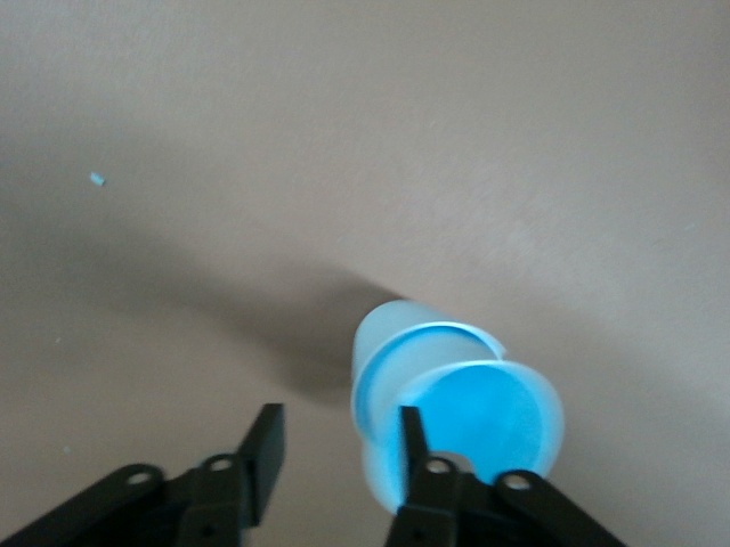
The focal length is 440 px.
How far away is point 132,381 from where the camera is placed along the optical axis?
0.26m

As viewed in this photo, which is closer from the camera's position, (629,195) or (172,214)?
(172,214)

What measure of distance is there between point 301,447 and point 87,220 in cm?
18.6

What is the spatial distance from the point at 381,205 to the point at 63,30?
187 mm

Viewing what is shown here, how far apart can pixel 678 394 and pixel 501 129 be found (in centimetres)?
23.8

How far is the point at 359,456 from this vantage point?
295mm

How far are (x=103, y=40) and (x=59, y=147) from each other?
60 millimetres

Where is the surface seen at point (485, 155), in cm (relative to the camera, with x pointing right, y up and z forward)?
(7.1, 7.4, 26.7)

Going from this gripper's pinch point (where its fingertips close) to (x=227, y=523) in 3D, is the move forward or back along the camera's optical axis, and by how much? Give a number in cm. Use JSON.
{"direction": "back", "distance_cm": 7.7}

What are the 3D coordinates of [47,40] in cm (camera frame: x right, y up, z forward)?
(-16.3, 12.1, 22.3)

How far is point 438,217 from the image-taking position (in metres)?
0.27

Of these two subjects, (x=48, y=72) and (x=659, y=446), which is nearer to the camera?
(x=48, y=72)

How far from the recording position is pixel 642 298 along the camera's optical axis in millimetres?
303

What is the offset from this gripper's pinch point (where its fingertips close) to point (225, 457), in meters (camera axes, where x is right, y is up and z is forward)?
(-0.029, 0.013, -0.044)

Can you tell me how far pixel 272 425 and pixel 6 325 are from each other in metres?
0.20

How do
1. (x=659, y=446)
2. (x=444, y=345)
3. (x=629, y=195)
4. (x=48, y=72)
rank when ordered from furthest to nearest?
(x=659, y=446), (x=629, y=195), (x=48, y=72), (x=444, y=345)

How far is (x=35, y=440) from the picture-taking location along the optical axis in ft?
0.86

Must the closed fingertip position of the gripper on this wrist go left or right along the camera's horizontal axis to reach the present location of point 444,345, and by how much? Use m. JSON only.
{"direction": "right", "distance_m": 0.044}

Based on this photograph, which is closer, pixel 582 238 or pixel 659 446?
pixel 582 238

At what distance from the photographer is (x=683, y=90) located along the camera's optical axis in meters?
0.28

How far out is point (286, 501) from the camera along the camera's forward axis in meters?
0.29

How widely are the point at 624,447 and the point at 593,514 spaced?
0.192ft

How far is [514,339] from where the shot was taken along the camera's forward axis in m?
0.29

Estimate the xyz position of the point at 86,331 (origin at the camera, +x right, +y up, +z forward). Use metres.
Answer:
(-0.163, -0.030, 0.253)

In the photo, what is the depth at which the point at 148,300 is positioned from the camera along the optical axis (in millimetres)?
255

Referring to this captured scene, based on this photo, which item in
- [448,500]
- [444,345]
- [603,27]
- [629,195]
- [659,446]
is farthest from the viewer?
[659,446]

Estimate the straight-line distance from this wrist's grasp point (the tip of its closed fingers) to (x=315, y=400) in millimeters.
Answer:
122
